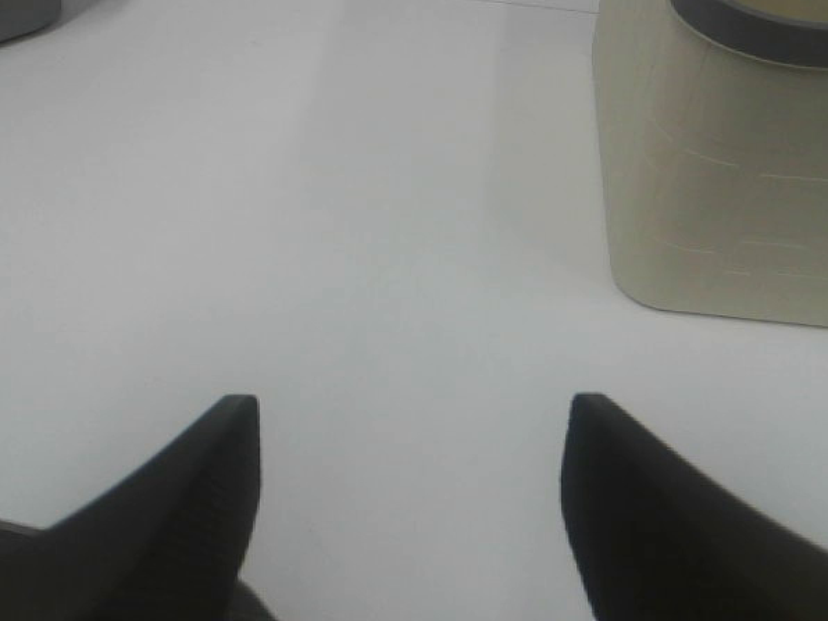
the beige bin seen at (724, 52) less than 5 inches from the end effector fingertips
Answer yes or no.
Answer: No
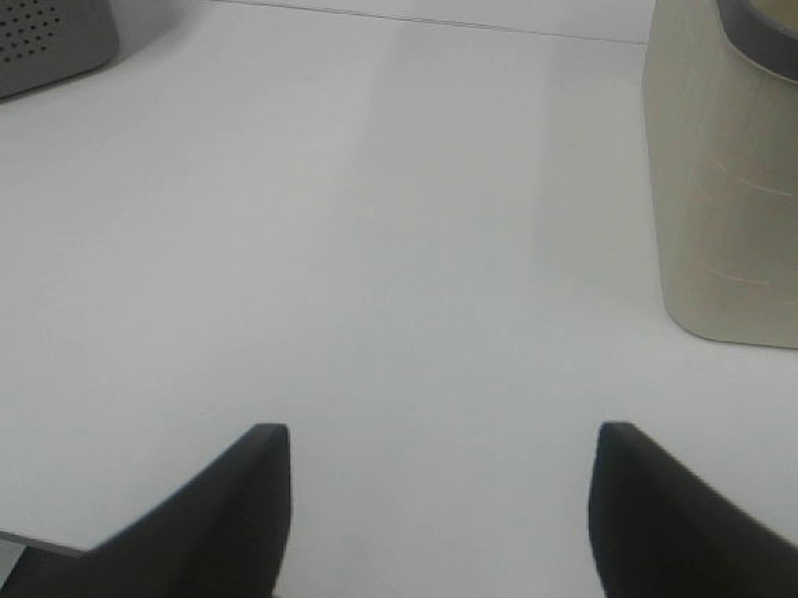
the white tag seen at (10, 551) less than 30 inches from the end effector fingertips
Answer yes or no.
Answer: Yes
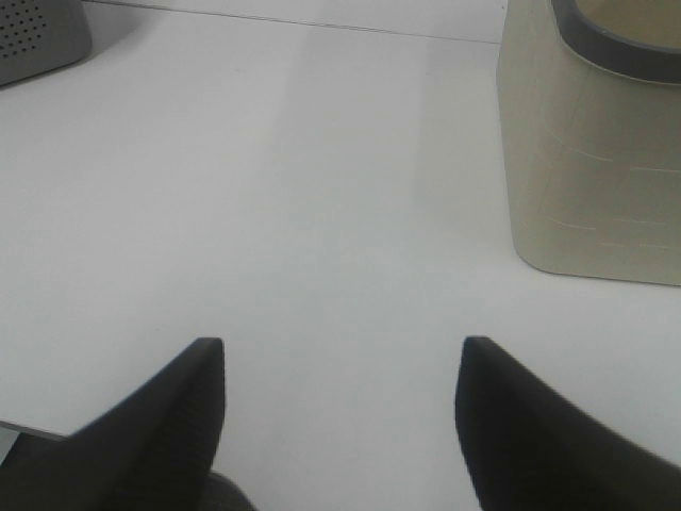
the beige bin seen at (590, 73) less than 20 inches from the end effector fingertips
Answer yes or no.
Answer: Yes
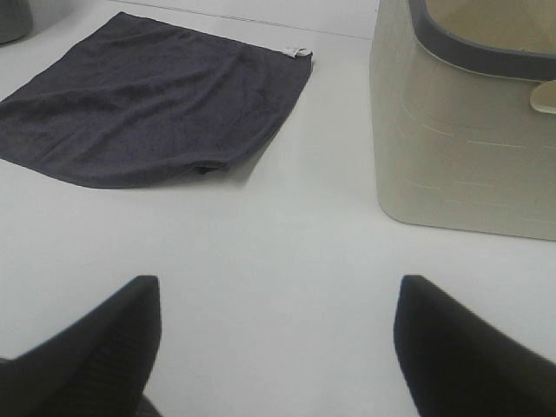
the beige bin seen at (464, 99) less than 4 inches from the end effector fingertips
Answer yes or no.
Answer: No
